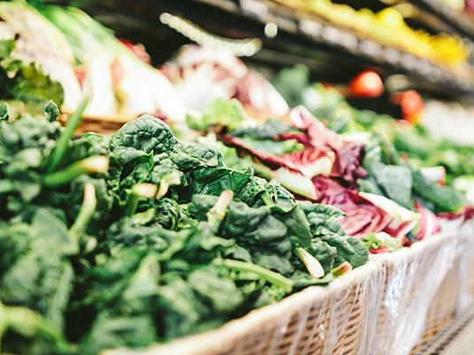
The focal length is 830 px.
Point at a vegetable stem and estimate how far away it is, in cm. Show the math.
Position in the image: (260, 273)
Opposite edges: (221, 260), (293, 286)
Size in the image = sqrt((293 - 221)^2 + (286 - 260)^2) = 77 px
True size: about 7.0 cm
Distance = focal length * true size / size in the image = 830 * 7.0 / 77 = 75.5 cm
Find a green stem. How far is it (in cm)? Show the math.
Position in the image: (67, 136)
Opposite edges: (49, 171), (86, 96)
Size in the image = sqrt((86 - 49)^2 + (171 - 96)^2) = 84 px
True size: about 7.4 cm
Distance = focal length * true size / size in the image = 830 * 7.4 / 84 = 73.1 cm
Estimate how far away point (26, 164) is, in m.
0.72
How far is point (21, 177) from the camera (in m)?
0.72
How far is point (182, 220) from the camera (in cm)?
81.7
